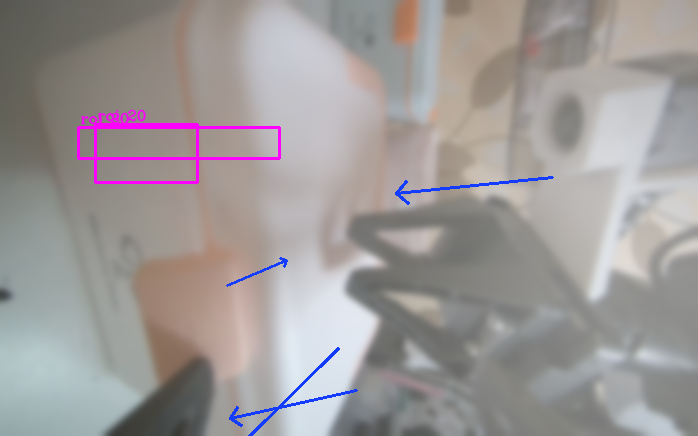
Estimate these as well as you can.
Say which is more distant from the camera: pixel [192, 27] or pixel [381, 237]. Pixel [381, 237].
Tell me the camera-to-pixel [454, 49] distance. 68cm.
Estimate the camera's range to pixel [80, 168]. 13cm.
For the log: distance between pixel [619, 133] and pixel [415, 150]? 37cm.
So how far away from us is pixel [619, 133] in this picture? 10cm.
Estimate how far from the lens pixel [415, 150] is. 46cm.
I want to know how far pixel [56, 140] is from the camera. 13cm.
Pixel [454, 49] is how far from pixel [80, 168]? 78cm.
